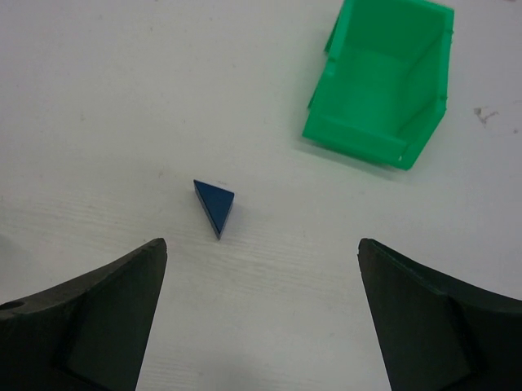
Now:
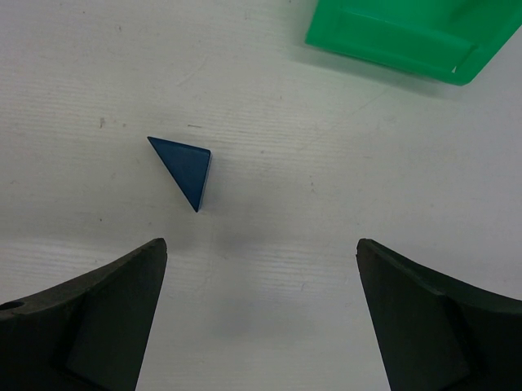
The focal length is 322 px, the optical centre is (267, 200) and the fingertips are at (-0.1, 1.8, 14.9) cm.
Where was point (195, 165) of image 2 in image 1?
[223, 201]
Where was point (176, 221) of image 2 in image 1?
[201, 246]
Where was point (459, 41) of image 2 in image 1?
[399, 140]
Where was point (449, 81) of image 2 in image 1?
[397, 167]
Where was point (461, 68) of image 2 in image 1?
[404, 158]
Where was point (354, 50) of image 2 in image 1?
[333, 142]
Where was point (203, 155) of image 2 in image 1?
[229, 195]
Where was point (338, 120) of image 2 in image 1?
[324, 189]
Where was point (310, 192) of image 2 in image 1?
[302, 236]
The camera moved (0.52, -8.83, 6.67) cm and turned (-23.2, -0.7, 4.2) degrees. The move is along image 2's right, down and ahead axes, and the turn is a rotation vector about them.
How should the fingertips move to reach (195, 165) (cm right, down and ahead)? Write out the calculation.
In image 1: (223, 201)
Lens distortion: small
Without the rotation = (223, 201) rotated by (23.2, 0.7, -4.2) degrees = (219, 67)
Parallax in y = 67 - 165 = -98 px
Pixels from centre = 67 - 200 = -133 px
Depth = (focal length * move down - pixels from centre * move ahead) / parallax = (322 * (-8.83) - (-133) * 6.67) / (-98) = (-2843.26 - (-887.11)) / (-98) = -1956.15 / (-98) = 20.0 cm
Right of the camera = (x - centre x) * depth / focal length = (195 - 267) * 20.0 / 322 = -4.5 cm
Down from the camera = (y - centre y) * depth / focal length = (165 - 200) * 20.0 / 322 = -2.2 cm
From the fingertips = (right, down, depth) - fingertips = (-4.5, -2.2, 20.0) - (-0.1, 1.8, 14.9) = (-4.4, -4.0, 5.1) cm
Would the fingertips close on that exact spot? no
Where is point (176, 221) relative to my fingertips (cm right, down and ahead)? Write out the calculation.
In image 1: (201, 246)
Lens distortion: small
Without the rotation = (201, 246) rotated by (23.2, 0.7, -4.2) degrees = (202, 118)
Parallax in y = 118 - 221 = -103 px
Pixels from centre = 118 - 200 = -82 px
Depth = (focal length * move down - pixels from centre * move ahead) / parallax = (322 * (-8.83) - (-82) * 6.67) / (-103) = (-2843.26 - (-546.94)) / (-103) = -2296.32 / (-103) = 22.3 cm
Right of the camera = (x - centre x) * depth / focal length = (176 - 267) * 22.3 / 322 = -6.3 cm
Down from the camera = (y - centre y) * depth / focal length = (221 - 200) * 22.3 / 322 = 1.5 cm
From the fingertips = (right, down, depth) - fingertips = (-6.3, 1.5, 22.3) - (-0.1, 1.8, 14.9) = (-6.2, -0.3, 7.4) cm
Would the fingertips close on that exact spot? no
